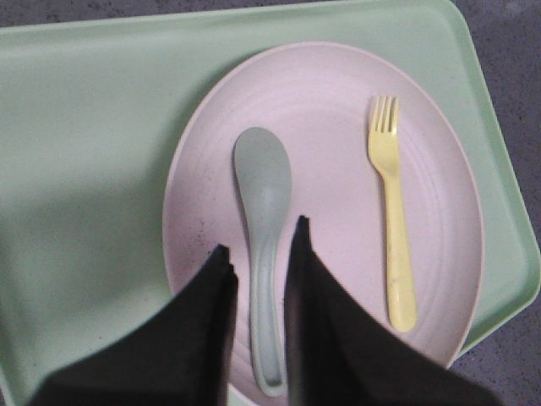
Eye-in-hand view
* **distance from camera to the spot at pixel (102, 183):** 21.4 cm
* **camera-to-spot at pixel (278, 216) distance:** 24.4 cm
* **depth reading for the spot at pixel (139, 277):** 21.5 cm
* **the spot at pixel (349, 118) distance from lens:** 29.0 cm
* **foreground pick, the spot at pixel (434, 77) vs the spot at pixel (255, 82):** the spot at pixel (255, 82)
